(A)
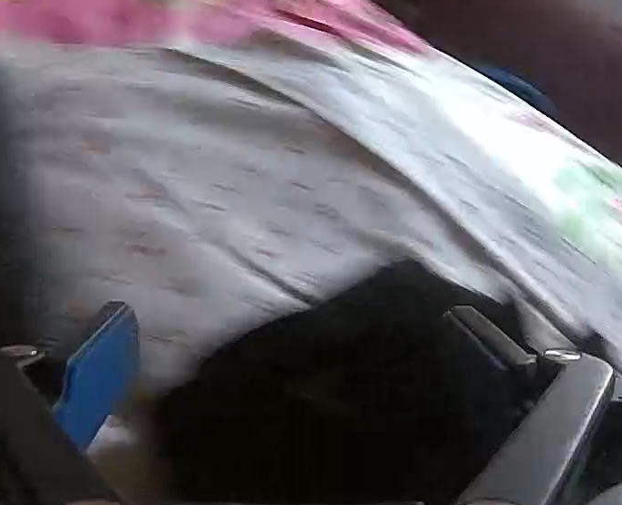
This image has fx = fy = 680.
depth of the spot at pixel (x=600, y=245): 66 centimetres.
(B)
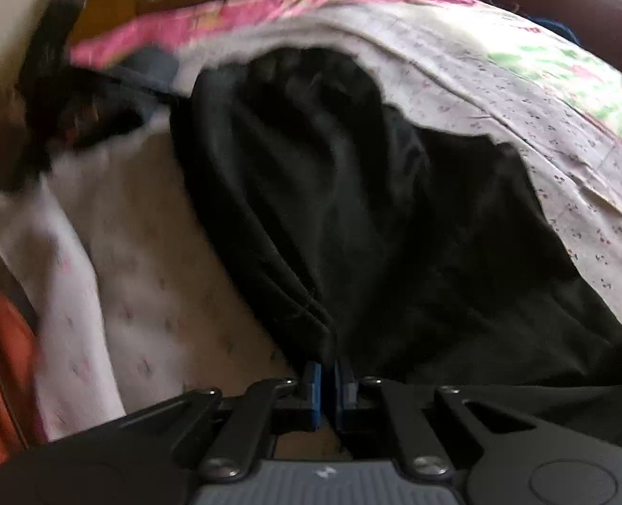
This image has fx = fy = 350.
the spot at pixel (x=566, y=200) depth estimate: 29 centimetres.
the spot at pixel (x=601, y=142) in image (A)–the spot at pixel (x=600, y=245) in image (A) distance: 153 centimetres.
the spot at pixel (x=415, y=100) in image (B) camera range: 39 centimetres.
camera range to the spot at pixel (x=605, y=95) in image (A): 200 centimetres.
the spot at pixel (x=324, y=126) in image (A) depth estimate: 48 centimetres.
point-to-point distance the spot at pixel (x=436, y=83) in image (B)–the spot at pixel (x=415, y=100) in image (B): 7 centimetres.
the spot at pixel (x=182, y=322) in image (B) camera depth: 21 centimetres.
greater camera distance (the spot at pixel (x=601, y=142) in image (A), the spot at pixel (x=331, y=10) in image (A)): The spot at pixel (x=601, y=142) in image (A).
